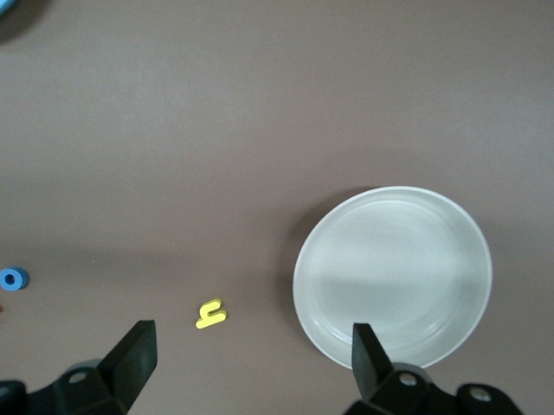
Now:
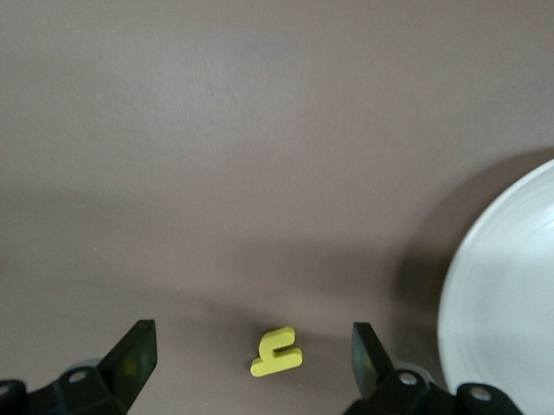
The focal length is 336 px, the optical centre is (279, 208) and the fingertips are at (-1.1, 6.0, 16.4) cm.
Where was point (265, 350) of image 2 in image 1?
[203, 313]
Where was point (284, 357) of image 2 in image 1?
[214, 316]
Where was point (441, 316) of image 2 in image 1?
[294, 274]
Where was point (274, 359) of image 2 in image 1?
[209, 317]
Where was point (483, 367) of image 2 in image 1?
[322, 302]
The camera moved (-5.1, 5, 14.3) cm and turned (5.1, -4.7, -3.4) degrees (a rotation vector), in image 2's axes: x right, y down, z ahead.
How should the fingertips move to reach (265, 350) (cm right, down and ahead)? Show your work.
Same point in image 1: (203, 313)
Lens distortion: small
Without the rotation = (203, 313) rotated by (-5.1, 4.7, 3.4) degrees = (223, 341)
Disparity in x = 223 − 265 = -42 px
Pixels from centre = 223 − 279 = -56 px
Depth = (focal length × move right − pixels from centre × move ahead) ÷ disparity = (336 × (-5.1) − (-56) × 14.3) ÷ (-42) = (-1713.6 − (-800.8)) ÷ (-42) = -912.8 ÷ (-42) = 21.7 cm
Right of the camera = (x − centre x) × depth ÷ focal length = (265 − 279) × 21.7 ÷ 336 = -0.9 cm
Down from the camera = (y − centre y) × depth ÷ focal length = (350 − 208) × 21.7 ÷ 336 = 9.2 cm
Offset = (right, down, depth) − fingertips = (-0.9, 9.2, 21.7) − (-1.1, 6.0, 16.4) = (0.2, 3.2, 5.3) cm
Between the fingers? no
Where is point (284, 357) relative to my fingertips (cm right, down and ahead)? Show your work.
Same point in image 1: (214, 316)
Lens distortion: small
Without the rotation = (214, 316) rotated by (-5.1, 4.7, 3.4) degrees = (233, 345)
Disparity in x = 233 − 284 = -51 px
Pixels from centre = 233 − 279 = -46 px
Depth = (focal length × move right − pixels from centre × move ahead) ÷ disparity = (336 × (-5.1) − (-46) × 14.3) ÷ (-51) = (-1713.6 − (-657.8)) ÷ (-51) = -1055.8 ÷ (-51) = 20.7 cm
Right of the camera = (x − centre x) × depth ÷ focal length = (284 − 279) × 20.7 ÷ 336 = 0.3 cm
Down from the camera = (y − centre y) × depth ÷ focal length = (357 − 208) × 20.7 ÷ 336 = 9.2 cm
Offset = (right, down, depth) − fingertips = (0.3, 9.2, 20.7) − (-1.1, 6.0, 16.4) = (1.4, 3.2, 4.3) cm
Between the fingers? no
